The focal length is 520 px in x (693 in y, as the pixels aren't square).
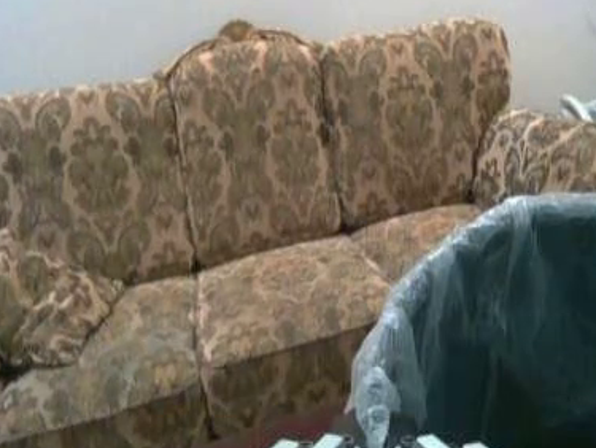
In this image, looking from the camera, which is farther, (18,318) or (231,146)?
(231,146)

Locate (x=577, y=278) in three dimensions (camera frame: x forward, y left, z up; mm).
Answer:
(264, -151, -22)

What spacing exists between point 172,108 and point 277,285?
647mm

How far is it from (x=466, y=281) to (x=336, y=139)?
5.543 feet

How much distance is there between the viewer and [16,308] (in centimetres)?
142.8

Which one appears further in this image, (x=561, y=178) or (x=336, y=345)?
(x=561, y=178)

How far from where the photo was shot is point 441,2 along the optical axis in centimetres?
225.2

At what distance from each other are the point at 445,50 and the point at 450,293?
184.6 cm

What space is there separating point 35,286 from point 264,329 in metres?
0.657

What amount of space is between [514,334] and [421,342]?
0.062 meters

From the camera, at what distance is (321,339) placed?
132.2 centimetres

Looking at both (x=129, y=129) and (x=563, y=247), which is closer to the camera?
(x=563, y=247)

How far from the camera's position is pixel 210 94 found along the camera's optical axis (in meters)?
1.853

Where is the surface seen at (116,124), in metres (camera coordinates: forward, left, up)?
(1.805, 0.601, 0.248)

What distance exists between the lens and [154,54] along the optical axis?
6.796ft

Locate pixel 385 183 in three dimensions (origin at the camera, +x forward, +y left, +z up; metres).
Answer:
(1.936, -0.334, 0.115)

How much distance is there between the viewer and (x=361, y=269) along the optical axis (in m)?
1.584

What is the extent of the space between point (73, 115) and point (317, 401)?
3.565 feet

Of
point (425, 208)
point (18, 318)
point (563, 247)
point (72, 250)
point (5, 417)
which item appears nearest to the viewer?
point (563, 247)

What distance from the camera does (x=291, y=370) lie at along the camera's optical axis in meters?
1.320

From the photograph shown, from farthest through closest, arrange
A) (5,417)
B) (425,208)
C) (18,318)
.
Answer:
(425,208) → (18,318) → (5,417)

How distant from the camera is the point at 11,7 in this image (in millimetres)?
1953

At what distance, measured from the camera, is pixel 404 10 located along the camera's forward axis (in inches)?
87.66
